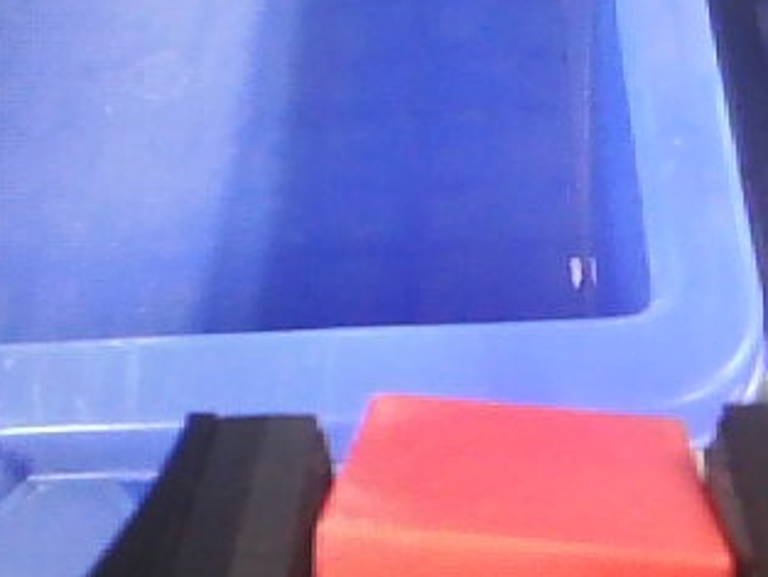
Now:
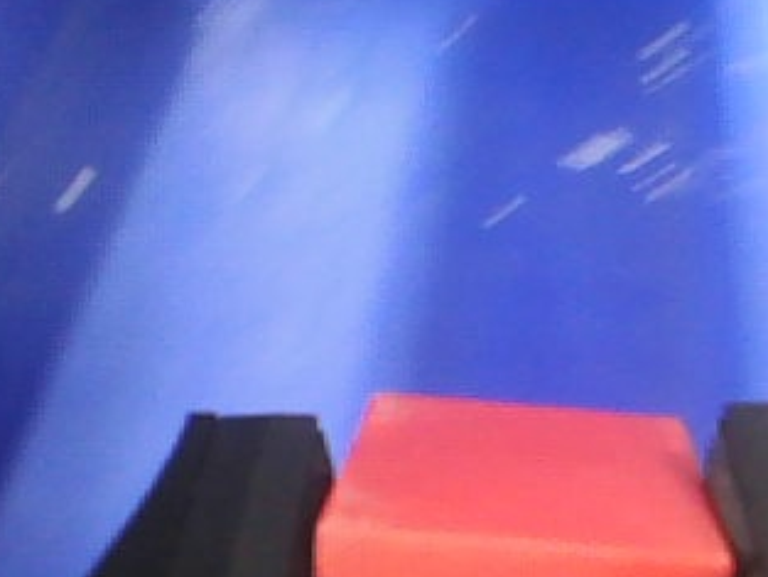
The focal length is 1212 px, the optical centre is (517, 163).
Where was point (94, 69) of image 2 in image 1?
out of view
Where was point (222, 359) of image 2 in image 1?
[98, 94]
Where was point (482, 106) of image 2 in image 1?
out of view
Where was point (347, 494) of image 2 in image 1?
on the gripper
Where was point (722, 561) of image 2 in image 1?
on the gripper
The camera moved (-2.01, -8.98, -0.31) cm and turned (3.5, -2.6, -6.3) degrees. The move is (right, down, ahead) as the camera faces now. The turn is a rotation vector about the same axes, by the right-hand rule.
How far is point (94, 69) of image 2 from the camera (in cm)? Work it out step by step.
Same point in image 1: out of view, so can't triangulate
Estimated depth ≈ 57.9 cm
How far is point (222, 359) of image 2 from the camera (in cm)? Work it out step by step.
Same point in image 1: (98, 94)
Lens distortion: small
Corrected for the turn = (98, 94) rotated by (-3.5, 2.6, 6.3) degrees = (165, 127)
Shift in y = 127 − 359 = -232 px
Pixels from centre = 127 − 163 = -36 px
Depth = (focal length × move down − pixels from centre × move ahead) / shift = (1212 × (-8.98) − (-36) × (-0.31)) / (-232) = (-10883.76 − 11.16) / (-232) = -10894.92 / (-232) = 47.0 cm
